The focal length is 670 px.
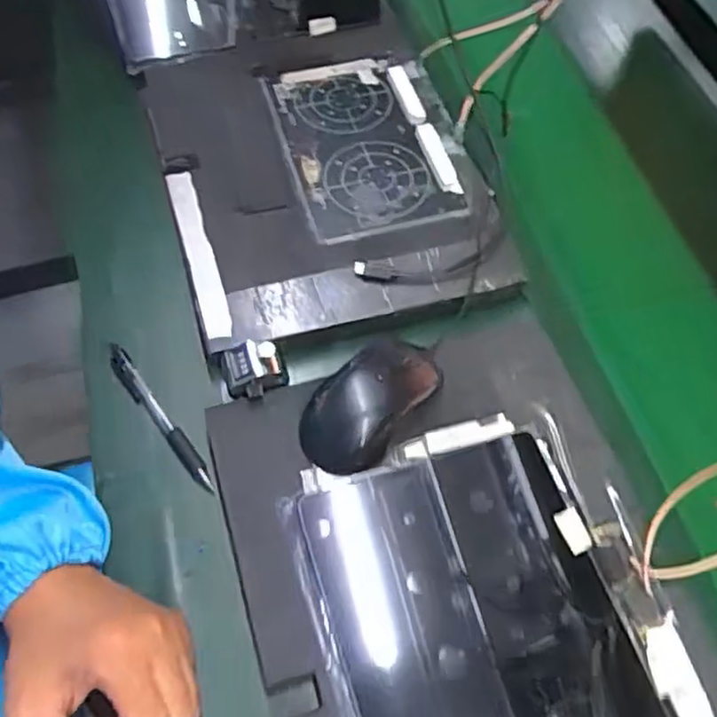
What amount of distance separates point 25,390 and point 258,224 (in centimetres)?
52.7

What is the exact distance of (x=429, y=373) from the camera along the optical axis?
0.467 metres

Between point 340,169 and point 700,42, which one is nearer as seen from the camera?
point 340,169

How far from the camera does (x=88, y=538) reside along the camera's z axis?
435 mm

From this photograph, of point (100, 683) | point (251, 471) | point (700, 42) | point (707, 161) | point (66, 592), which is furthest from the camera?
point (707, 161)

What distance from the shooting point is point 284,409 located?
1.556ft

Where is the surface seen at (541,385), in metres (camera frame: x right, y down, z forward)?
(0.135, 0.020, 0.497)

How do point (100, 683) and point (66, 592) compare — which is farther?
point (66, 592)

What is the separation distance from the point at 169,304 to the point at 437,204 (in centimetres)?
37.9

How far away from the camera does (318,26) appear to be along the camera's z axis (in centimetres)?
67.5

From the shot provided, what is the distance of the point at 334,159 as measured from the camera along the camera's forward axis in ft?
1.942

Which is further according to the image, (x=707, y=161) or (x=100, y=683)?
(x=707, y=161)

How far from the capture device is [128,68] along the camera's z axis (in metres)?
0.637

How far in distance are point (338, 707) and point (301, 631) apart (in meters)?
0.047

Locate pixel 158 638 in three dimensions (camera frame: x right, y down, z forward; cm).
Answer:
(-10.7, 14.9, 35.9)

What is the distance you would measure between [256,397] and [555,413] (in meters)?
0.218

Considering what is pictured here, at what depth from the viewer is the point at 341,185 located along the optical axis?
1.887 feet

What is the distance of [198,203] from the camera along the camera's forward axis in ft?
1.884

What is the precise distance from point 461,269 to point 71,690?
38.6 centimetres

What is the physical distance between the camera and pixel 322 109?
0.627 meters

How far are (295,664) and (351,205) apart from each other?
0.354 meters

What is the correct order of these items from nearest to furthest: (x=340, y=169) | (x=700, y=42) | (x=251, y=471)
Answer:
(x=251, y=471) < (x=340, y=169) < (x=700, y=42)

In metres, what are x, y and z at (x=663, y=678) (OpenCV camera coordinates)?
(0.178, 0.186, 0.393)
